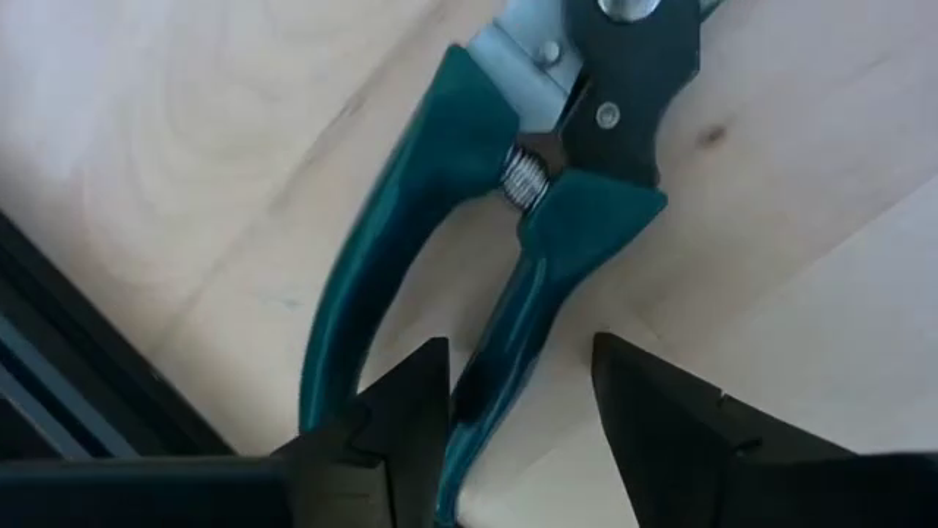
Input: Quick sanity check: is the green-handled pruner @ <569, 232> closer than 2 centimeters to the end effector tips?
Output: nope
